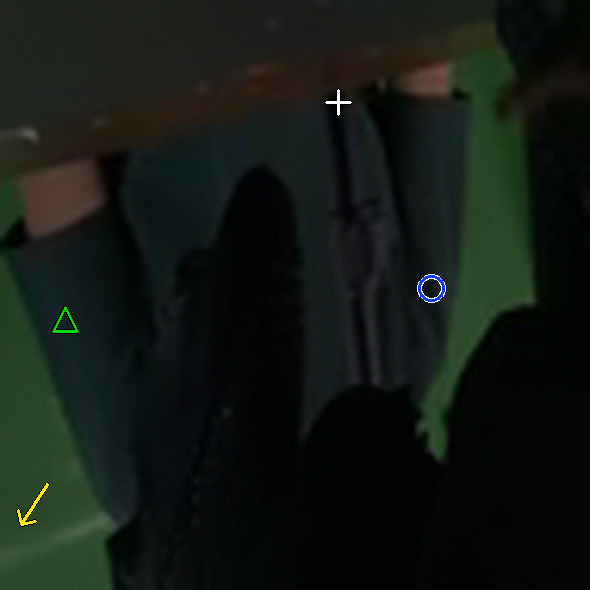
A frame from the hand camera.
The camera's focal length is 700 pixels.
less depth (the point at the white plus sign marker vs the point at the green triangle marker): The point at the white plus sign marker.
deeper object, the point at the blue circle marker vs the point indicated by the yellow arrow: The point indicated by the yellow arrow.
